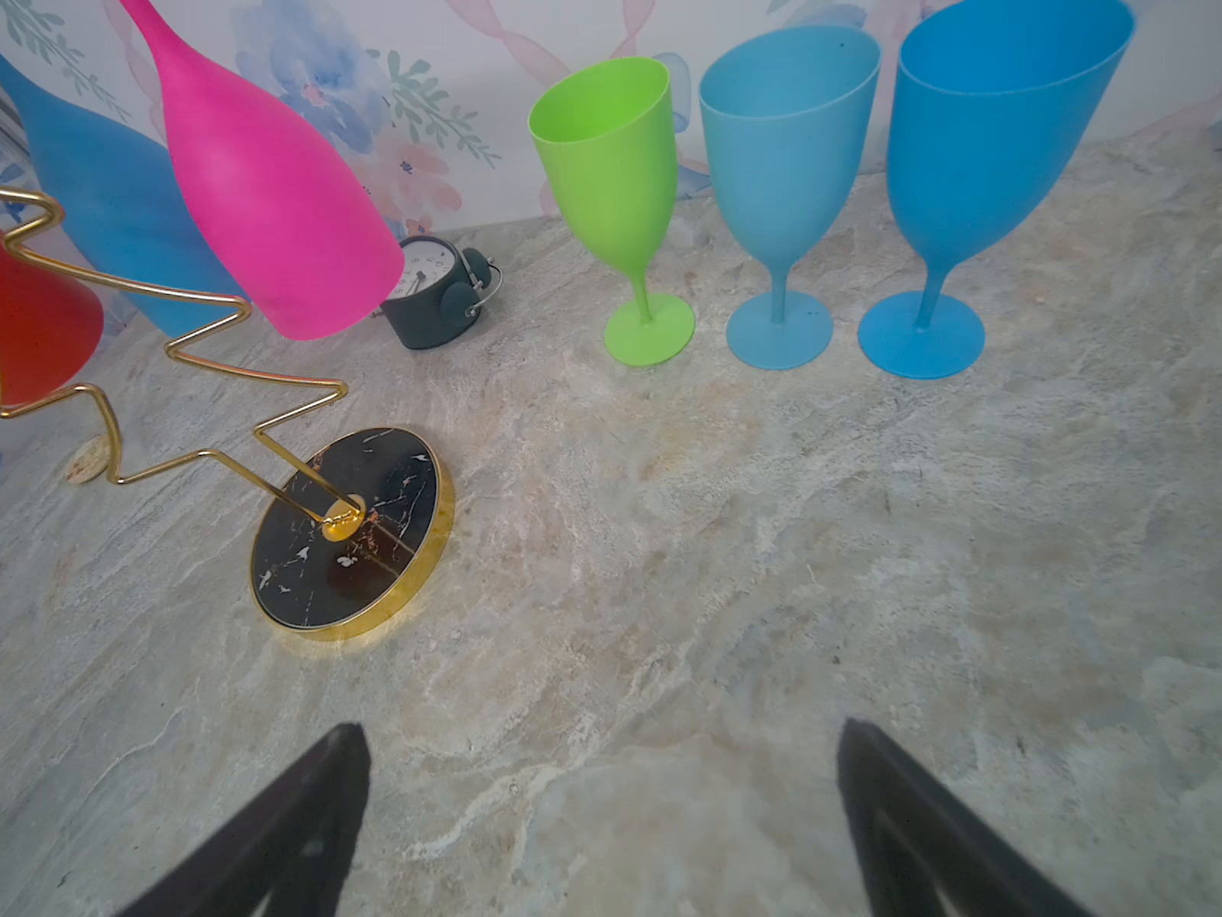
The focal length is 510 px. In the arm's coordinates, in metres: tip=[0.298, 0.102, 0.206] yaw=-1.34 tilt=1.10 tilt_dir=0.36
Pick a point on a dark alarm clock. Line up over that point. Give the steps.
Dark alarm clock: at (450, 281)
Spot straight below the gripper: (697, 811)
Offset right in the image ≈ -0.162 m
Offset up in the image ≈ 0.361 m
Image right, in the arm's axes = (cos(yaw), sin(yaw)) = (cos(-1.34), sin(-1.34)) = (0.229, -0.973)
Image up, in the arm's axes = (-sin(yaw), cos(yaw)) = (0.973, 0.229)
Move = offset right × image right + offset up × image up = -0.162 × (0.229, -0.973) + 0.361 × (0.973, 0.229) = (0.314, 0.240) m
New position = tip + move = (0.298, 0.102) + (0.314, 0.240) = (0.612, 0.342) m
Length of the move = √(0.314² + 0.240²) = 0.395 m
Lined up already (within 0.02 m)? 0.395 ≥ 0.02, so no
